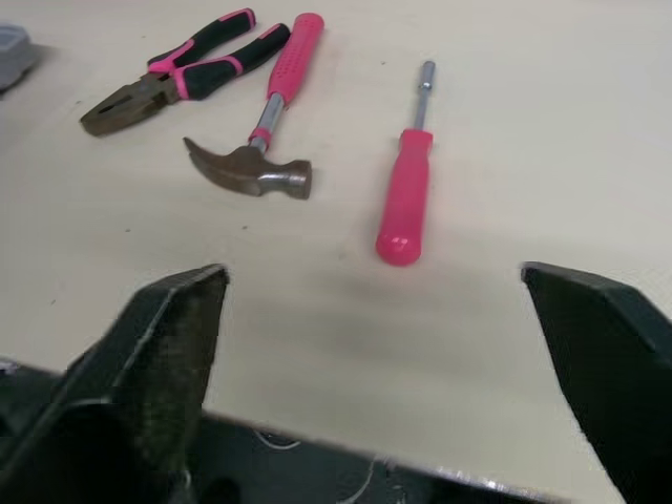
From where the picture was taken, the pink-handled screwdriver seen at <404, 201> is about 0.20 m away.
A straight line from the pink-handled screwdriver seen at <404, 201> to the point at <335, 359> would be 0.08 m long.
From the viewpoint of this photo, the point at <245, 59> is 0.28 m away.
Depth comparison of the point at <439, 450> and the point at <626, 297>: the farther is the point at <439, 450>.
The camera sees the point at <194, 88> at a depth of 0.26 m.
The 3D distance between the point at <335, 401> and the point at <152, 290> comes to 0.10 m.
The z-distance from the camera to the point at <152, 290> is 0.07 m.
